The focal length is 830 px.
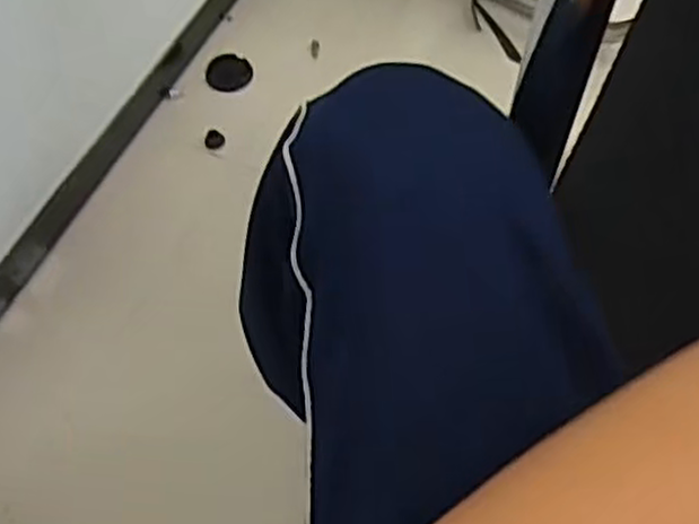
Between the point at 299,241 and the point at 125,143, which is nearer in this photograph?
the point at 299,241

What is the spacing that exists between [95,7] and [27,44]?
0.098 meters

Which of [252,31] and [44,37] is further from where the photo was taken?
[252,31]

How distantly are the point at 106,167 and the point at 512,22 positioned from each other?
0.540m

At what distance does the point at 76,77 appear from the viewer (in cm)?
90.0

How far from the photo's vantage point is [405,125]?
30.0cm

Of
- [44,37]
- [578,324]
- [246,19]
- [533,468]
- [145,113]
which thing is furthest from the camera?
[246,19]

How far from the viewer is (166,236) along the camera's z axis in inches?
34.89

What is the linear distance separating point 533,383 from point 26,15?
28.86 inches

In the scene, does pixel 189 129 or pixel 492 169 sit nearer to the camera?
pixel 492 169

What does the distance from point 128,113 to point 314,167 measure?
0.679 meters

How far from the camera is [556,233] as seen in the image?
11.96 inches

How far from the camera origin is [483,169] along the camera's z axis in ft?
0.977

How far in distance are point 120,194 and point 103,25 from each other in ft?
0.667

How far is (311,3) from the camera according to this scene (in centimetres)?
107.5

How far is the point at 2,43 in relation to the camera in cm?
81.7

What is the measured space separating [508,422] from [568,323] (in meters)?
0.042

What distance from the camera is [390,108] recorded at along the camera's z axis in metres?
0.304

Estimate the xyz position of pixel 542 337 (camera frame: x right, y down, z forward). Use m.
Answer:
(0.067, 0.026, 0.289)

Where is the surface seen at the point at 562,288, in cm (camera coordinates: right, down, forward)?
(7.6, 0.9, 29.7)

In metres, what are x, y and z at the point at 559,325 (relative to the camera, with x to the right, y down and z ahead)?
(0.074, 0.022, 0.292)

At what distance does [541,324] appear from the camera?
29.0 cm

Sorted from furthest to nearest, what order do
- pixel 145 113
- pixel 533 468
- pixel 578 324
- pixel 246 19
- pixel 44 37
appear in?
pixel 246 19, pixel 145 113, pixel 44 37, pixel 578 324, pixel 533 468
